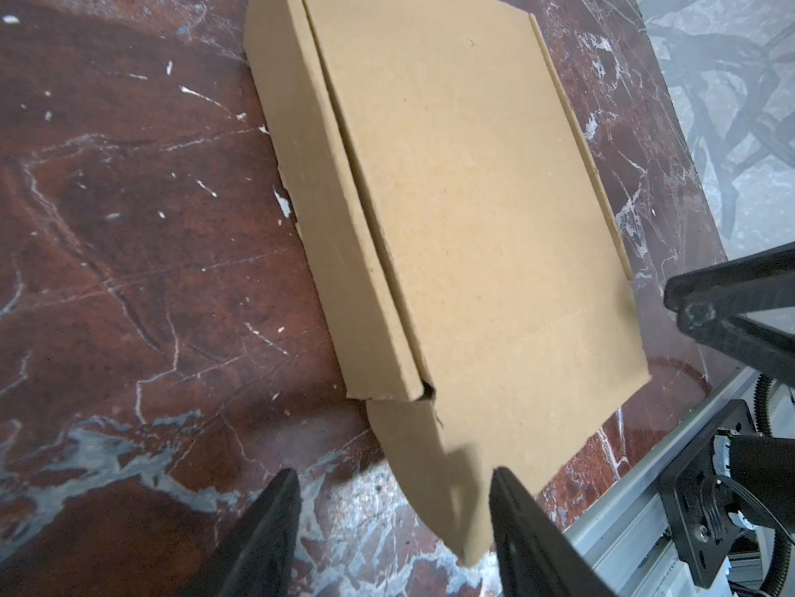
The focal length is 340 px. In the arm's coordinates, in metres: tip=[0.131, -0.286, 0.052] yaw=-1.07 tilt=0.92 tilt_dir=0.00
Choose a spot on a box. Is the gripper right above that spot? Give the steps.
Box: pixel (416, 465)
Spot straight below the gripper: (336, 465)
Error right in the picture ≈ 0.014 m
Error up in the picture ≈ 0.003 m
Picture right, in the arm's axes = (cos(yaw), sin(yaw)) = (cos(-1.07), sin(-1.07)) = (0.480, -0.877)
Picture up, in the arm's axes = (-sin(yaw), cos(yaw)) = (0.877, 0.480)
Move = error right × picture right + error up × picture up = 0.014 × (0.480, -0.877) + 0.003 × (0.877, 0.480) = (0.009, -0.011) m
New position = tip + move = (0.131, -0.286) + (0.009, -0.011) = (0.140, -0.297) m
Distance to move = √(0.009² + (-0.011)²) = 0.014 m
Lined up (within 0.02 m)? 0.014 < 0.02, so yes
